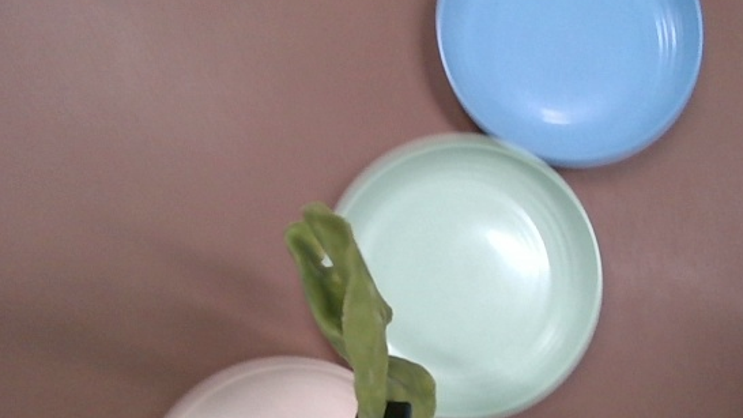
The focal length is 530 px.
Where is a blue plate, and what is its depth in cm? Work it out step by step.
Location: (572, 29)
Edges: (438, 42), (701, 42)
Apparent size = 701 − 438 = 263 px
Physical size ≈ 19.3 cm
Depth = focal length × physical size / apparent size = 530 × 19.3 / 263 = 38.9 cm
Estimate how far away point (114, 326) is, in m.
0.377
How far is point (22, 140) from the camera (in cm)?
37.8
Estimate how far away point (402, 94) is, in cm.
39.6
